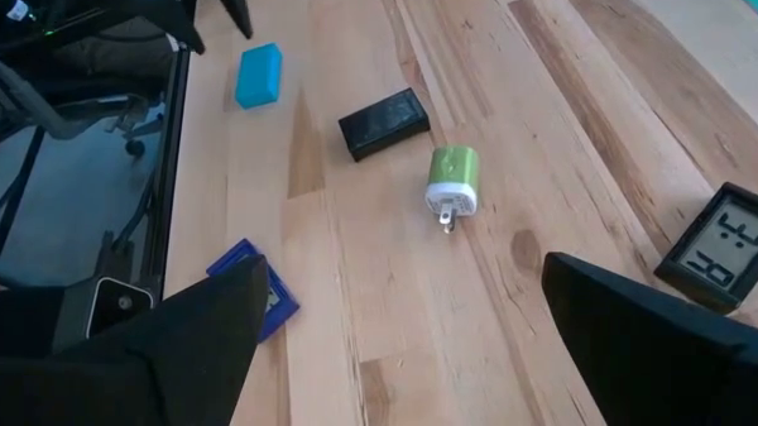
Question: moving the gripper 50 cm forward: do the fingertips end up past the flat black block near (384, 121)?
Answer: Yep

Question: If only the gripper can move, must it move right to line up with the green-and-white plug adapter?
Answer: Yep

Question: in the photo, does the green-and-white plug adapter have to go down or up to get to the small black digital clock?
Answer: Down

